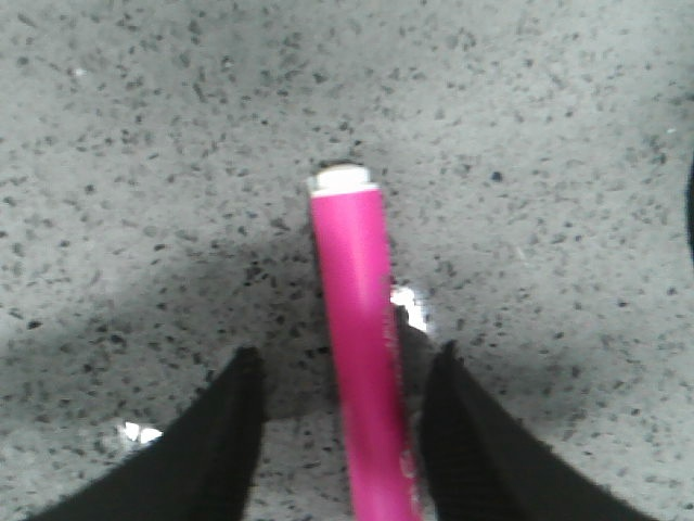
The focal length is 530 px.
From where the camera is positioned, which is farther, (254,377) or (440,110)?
(440,110)

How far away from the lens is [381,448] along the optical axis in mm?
116

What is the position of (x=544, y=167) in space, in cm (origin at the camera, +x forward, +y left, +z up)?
(13.3, -4.9, 1.8)

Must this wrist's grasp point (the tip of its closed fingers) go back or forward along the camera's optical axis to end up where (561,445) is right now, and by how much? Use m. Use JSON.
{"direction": "forward", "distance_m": 0.021}

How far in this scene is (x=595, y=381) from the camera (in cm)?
13.7

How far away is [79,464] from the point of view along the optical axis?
0.399ft

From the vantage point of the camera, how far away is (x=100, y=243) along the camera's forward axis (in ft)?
0.393

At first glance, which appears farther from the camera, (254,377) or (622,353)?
(622,353)

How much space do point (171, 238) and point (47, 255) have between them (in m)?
0.027

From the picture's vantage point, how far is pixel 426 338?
0.131 metres

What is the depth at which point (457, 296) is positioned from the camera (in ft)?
0.432

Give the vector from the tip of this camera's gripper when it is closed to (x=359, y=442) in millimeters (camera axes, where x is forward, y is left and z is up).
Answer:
(1, -3, -11)

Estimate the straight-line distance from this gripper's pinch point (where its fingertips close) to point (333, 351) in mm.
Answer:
9

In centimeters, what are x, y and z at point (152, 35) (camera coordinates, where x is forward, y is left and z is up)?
(11.9, 4.3, 4.5)

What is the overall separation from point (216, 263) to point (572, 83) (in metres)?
0.097

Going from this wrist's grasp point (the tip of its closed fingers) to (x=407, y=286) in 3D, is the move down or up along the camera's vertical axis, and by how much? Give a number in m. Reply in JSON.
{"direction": "up", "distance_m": 0.022}

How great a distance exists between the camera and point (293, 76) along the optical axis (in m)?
0.124

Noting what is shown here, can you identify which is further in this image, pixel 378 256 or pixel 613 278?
pixel 613 278

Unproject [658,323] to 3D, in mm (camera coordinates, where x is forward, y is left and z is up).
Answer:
(139, -80, -22)

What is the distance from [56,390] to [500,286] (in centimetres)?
10.6

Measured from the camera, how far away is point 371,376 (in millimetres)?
115

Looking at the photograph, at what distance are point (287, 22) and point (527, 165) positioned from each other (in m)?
0.067

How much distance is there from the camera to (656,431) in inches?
5.53

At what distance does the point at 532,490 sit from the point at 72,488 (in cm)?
10.4

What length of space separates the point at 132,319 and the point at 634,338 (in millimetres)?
123
